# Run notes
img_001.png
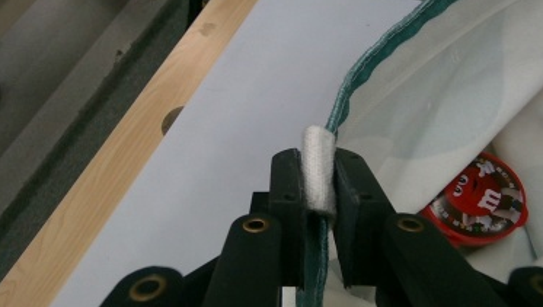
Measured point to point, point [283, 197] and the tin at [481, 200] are 180 millimeters apart.
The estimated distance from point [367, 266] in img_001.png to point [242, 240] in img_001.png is 34 millimeters.
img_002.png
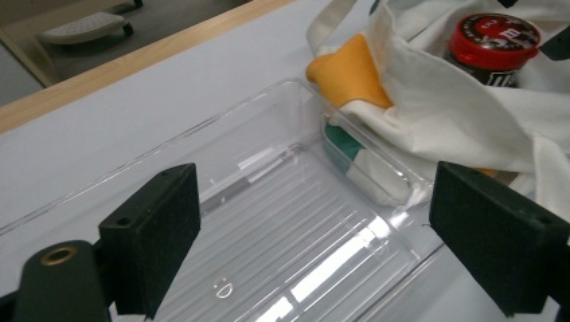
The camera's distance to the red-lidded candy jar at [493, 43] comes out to 235 millimeters.
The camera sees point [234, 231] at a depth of 236 millimeters.
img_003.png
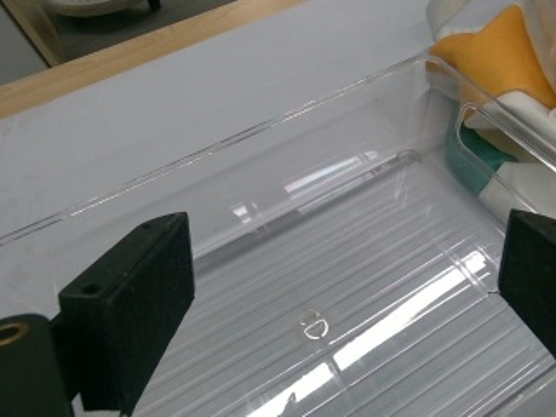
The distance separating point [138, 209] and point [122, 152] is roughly 64 millimeters.
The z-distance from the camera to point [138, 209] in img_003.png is 275 millimeters.
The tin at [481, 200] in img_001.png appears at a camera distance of 200 millimeters.
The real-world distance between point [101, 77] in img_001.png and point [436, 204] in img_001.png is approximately 1464 millimeters.
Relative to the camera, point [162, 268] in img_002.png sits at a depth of 74 millimeters.
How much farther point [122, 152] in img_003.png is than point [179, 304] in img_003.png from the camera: 219 millimeters.
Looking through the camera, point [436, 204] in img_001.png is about 207 millimeters away.
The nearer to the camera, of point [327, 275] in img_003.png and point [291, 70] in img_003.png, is point [327, 275] in img_003.png.
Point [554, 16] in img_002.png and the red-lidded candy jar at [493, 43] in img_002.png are 142 millimeters apart.
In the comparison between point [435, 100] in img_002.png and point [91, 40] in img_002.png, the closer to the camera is point [435, 100] in img_002.png.
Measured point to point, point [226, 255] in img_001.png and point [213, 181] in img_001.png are 281 millimeters apart.
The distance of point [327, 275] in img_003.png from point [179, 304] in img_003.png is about 142 millimeters.
